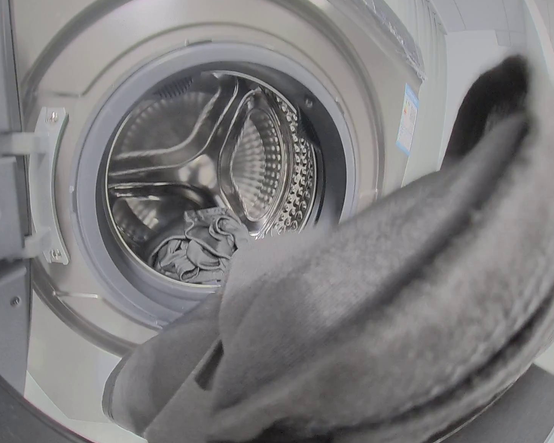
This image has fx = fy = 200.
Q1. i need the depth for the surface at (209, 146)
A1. Approximately 39.7 cm.

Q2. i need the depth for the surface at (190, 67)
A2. Approximately 11.8 cm.

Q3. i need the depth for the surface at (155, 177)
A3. Approximately 36.3 cm.

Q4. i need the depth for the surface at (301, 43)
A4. Approximately 15.7 cm.

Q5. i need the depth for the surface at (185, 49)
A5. Approximately 10.8 cm.

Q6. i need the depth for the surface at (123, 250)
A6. Approximately 18.8 cm.

